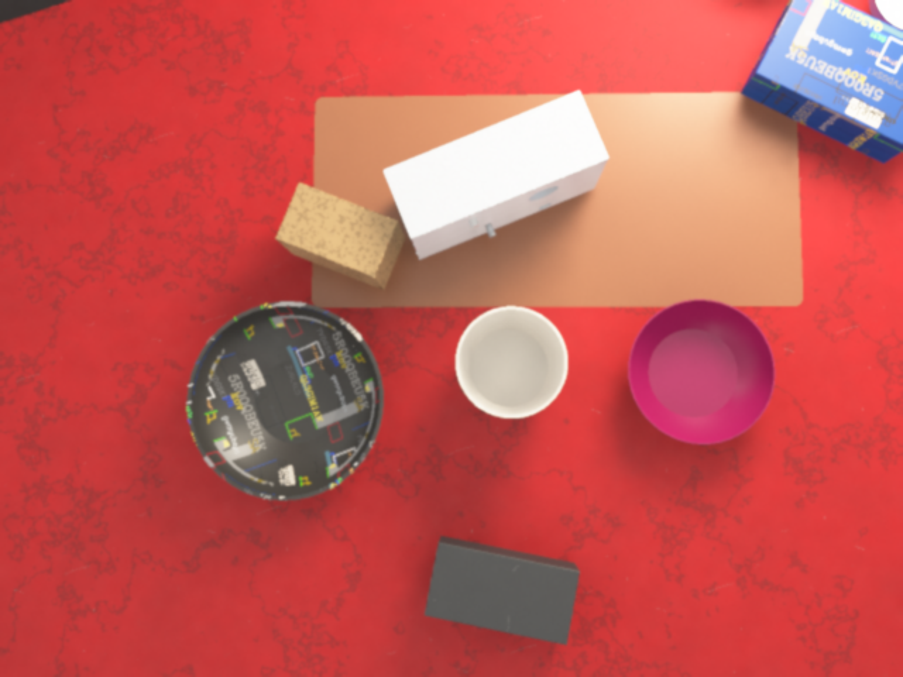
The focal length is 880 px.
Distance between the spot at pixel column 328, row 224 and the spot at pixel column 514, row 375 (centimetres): 24.4
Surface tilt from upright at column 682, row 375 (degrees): 90
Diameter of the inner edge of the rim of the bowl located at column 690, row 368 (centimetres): 14.1
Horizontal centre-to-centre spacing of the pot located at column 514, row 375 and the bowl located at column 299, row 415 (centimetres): 22.5
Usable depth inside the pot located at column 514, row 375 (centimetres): 8.9
